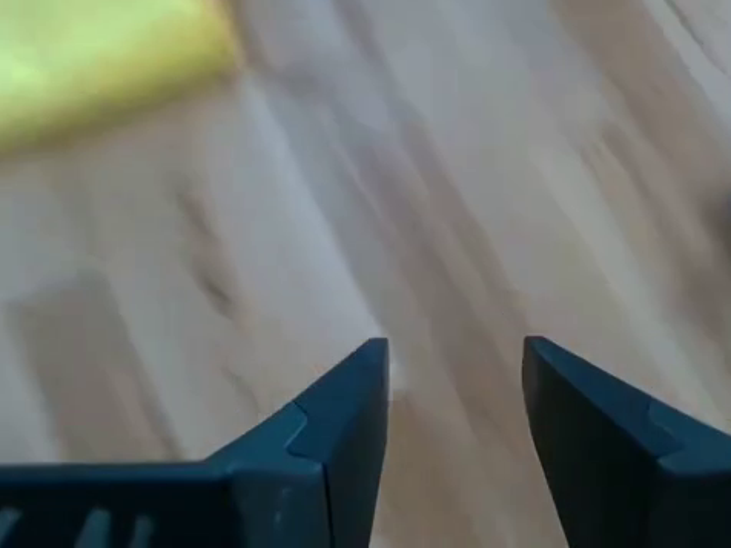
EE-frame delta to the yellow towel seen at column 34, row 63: left: 15.9 centimeters, then up: 6.5 centimeters, then forward: 11.3 centimeters
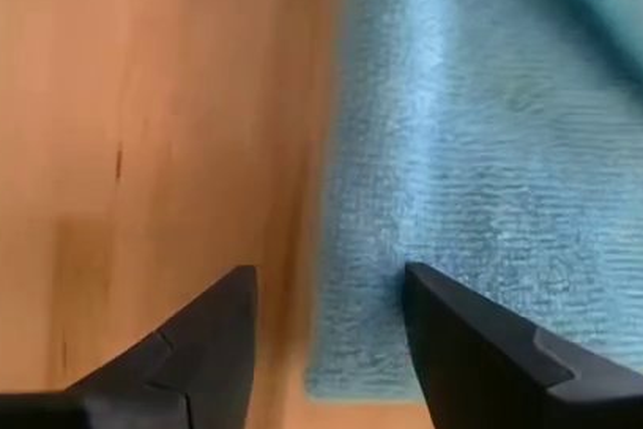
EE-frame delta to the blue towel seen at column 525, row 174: right: 4.7 centimeters, then up: 1.8 centimeters, then forward: 2.3 centimeters
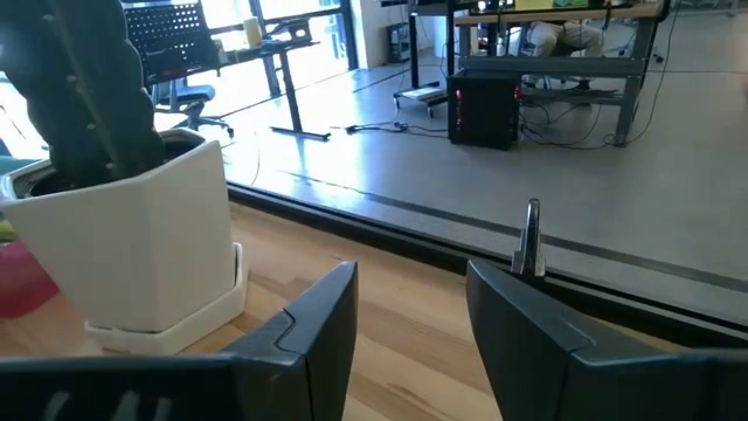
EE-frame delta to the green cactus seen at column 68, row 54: left: 19.0 centimeters, then up: 6.5 centimeters, then forward: 13.7 centimeters
